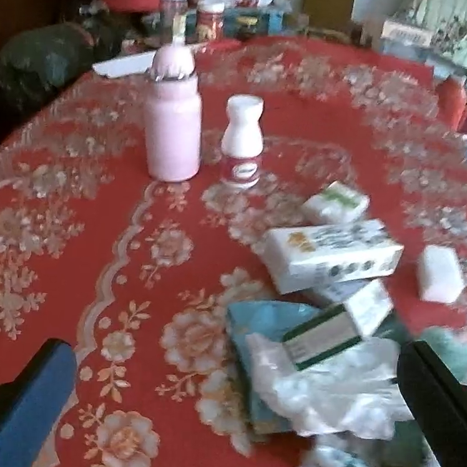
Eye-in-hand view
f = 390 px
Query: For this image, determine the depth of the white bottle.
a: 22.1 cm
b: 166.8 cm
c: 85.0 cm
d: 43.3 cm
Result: d
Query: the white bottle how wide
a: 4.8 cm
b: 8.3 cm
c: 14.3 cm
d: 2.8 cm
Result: a
